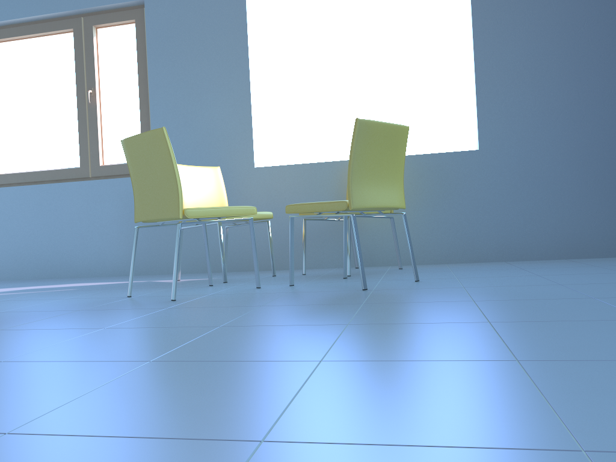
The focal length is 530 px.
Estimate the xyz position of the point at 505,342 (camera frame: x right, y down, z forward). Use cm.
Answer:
(40, 23, 109)

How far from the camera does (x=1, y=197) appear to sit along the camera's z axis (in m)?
4.08

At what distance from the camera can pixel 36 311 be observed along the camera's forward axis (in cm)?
203

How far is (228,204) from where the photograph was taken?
146 inches

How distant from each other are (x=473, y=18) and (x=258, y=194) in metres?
1.78

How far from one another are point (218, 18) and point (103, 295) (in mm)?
2159

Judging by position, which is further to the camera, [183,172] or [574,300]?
[183,172]

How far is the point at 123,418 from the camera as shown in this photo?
0.74m

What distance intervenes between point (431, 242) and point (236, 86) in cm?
170

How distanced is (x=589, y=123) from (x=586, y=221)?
0.59 metres

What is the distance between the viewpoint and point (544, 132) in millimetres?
3281

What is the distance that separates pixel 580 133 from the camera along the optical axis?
3.24 m

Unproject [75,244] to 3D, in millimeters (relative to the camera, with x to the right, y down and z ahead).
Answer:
(-1721, 100, 3949)

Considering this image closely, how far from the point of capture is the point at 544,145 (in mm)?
3282

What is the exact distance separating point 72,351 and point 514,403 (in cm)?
96

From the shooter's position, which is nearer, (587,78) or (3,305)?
(3,305)

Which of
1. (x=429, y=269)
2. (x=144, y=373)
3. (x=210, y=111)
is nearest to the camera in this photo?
(x=144, y=373)

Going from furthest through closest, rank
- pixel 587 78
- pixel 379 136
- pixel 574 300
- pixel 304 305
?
pixel 587 78
pixel 379 136
pixel 304 305
pixel 574 300

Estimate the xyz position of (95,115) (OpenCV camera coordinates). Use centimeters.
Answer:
(-158, -86, 397)

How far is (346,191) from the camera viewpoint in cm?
337

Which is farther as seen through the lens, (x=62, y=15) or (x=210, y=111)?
(x=62, y=15)

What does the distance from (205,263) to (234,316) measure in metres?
2.17

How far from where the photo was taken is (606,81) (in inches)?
126
